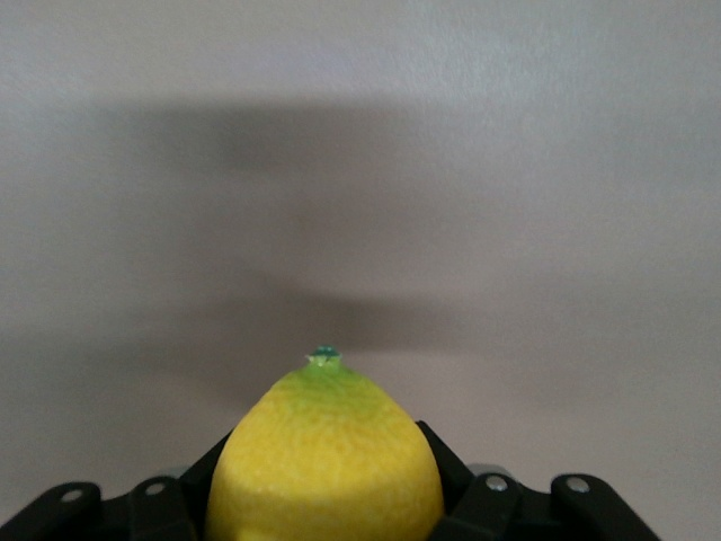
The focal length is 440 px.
Operator: Quick one: depth of the lemon near [327, 462]?
Robot: 10.1 centimeters
Operator: 10 centimeters — is the point at [493, 433] closer than that to the camera? Write 1 for yes and 0 for no.
Robot: 0
Operator: Is it the point at [242, 490] or the point at [135, 367] that's closer to the camera?
Robot: The point at [242, 490]
Operator: What margin of depth does the point at [533, 249] have over the point at [384, 448]?
Robot: 10.4 centimeters
Operator: Depth of the point at [208, 373] from the viewer?
Robot: 23.9 centimeters
